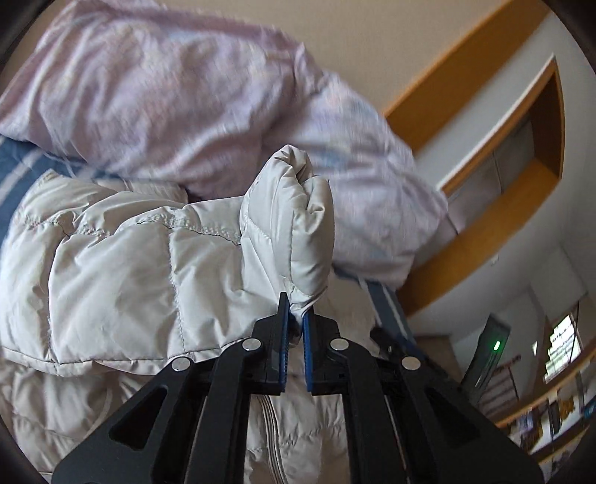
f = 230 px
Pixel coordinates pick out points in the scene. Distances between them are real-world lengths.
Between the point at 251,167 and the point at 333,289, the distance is 24.5 cm.
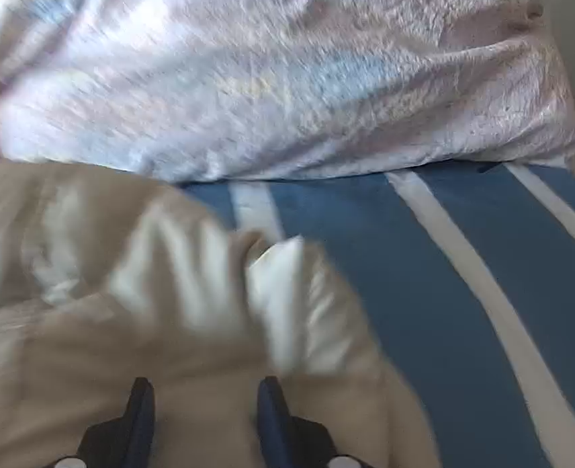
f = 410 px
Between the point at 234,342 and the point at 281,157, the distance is 21.4 cm.
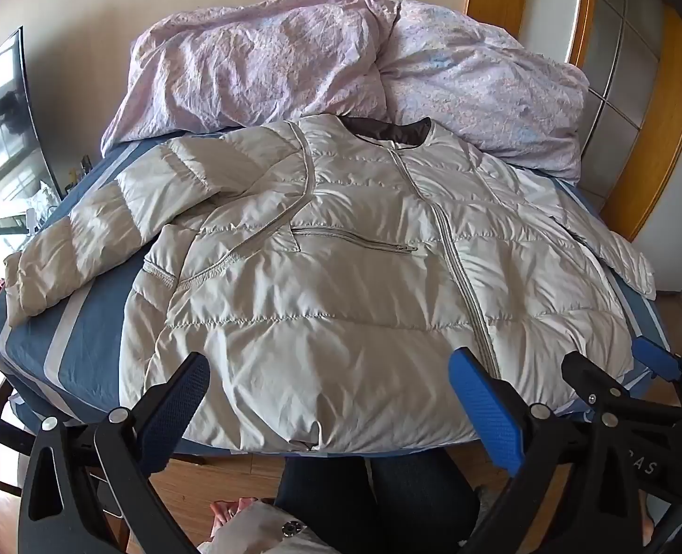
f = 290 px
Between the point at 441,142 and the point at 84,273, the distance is 59.3 cm.
